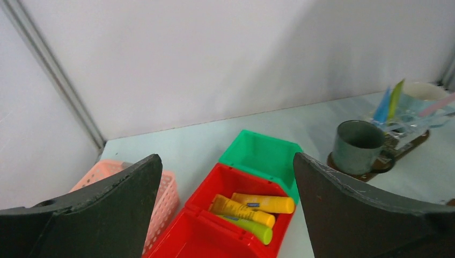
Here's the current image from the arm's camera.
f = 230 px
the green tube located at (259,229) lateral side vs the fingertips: right
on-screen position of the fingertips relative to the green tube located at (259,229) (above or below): above
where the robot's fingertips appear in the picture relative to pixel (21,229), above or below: above
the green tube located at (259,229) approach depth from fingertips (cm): 4.1
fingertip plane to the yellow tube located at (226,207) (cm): 10.2
